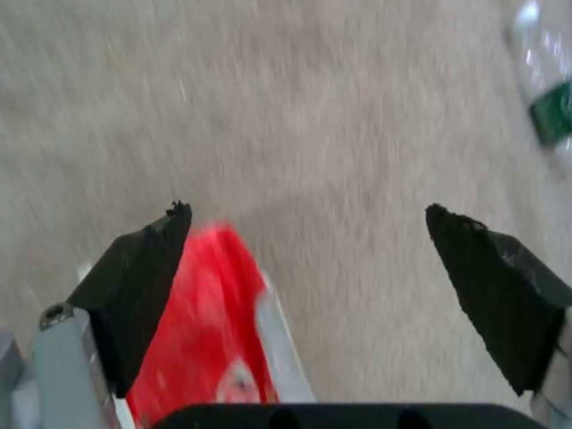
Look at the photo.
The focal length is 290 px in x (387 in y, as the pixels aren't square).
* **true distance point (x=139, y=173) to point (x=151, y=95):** 3.6cm
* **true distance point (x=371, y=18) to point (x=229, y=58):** 15.1cm
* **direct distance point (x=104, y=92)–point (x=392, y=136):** 21.1cm
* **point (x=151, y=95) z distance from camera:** 16.4cm
